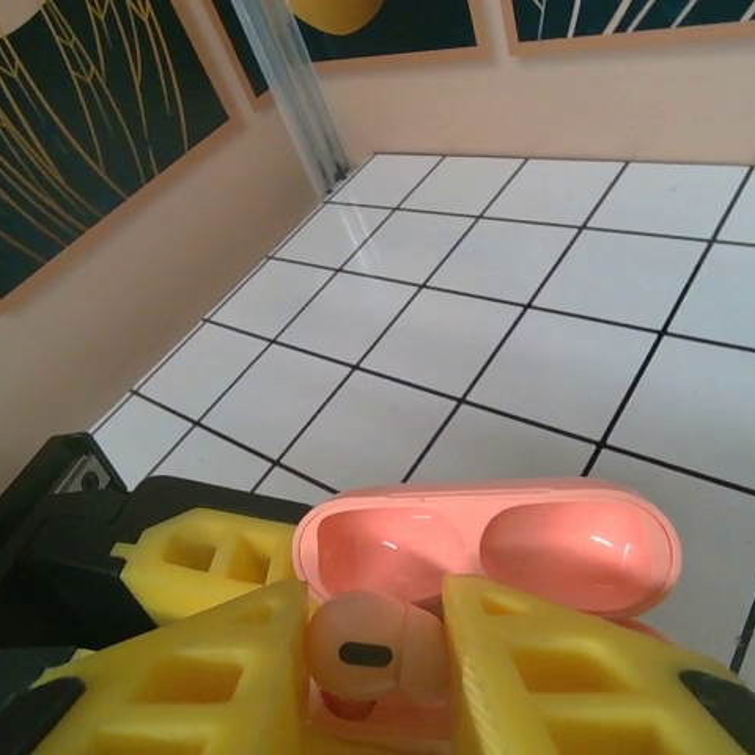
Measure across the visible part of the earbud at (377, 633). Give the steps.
Actual size: about 1.4 cm
Endpoints: (376, 699), (379, 594)
Apparent size = sqrt((379 - 376)^2 + (699 - 594)^2) = 105 px
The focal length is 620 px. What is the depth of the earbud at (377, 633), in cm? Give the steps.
Distance from the camera = focal length * actual size / apparent size = 620 * 1.4 / 105 = 8.3 cm
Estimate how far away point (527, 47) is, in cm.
54.1
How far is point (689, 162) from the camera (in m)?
0.528
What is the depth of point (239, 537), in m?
0.120
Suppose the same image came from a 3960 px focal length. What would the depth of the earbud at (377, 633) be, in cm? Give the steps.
Distance from the camera = focal length * actual size / apparent size = 3960 * 1.4 / 105 = 52.8 cm
